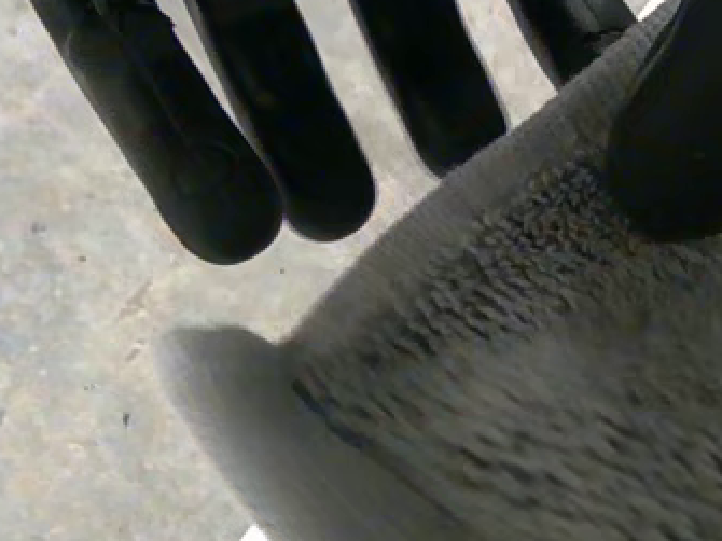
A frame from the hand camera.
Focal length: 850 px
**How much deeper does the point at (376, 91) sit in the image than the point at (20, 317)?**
4.2 inches

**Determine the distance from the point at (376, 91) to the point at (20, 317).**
10.9 inches

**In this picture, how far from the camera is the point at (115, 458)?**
20.1 inches

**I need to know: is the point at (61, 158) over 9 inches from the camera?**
Yep

